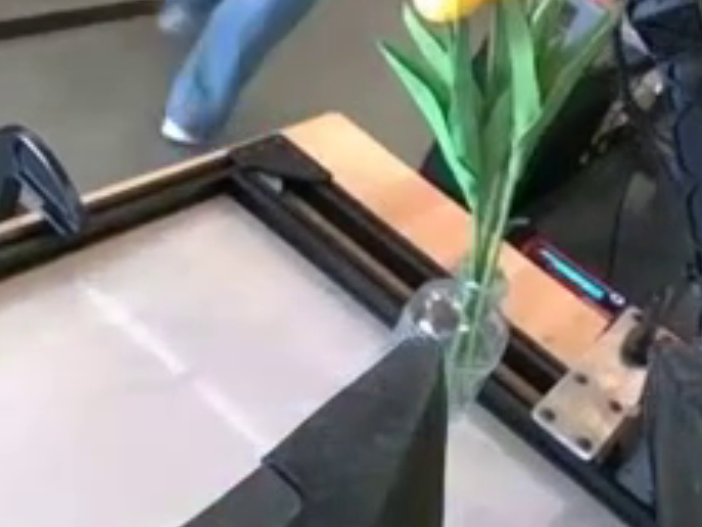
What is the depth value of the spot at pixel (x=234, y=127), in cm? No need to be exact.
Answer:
253 cm
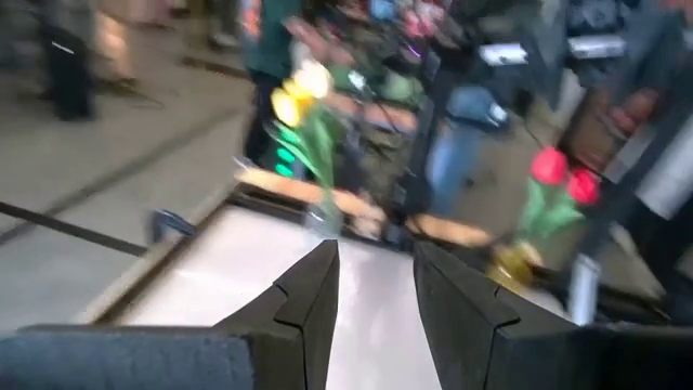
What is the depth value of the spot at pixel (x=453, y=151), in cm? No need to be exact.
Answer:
196 cm
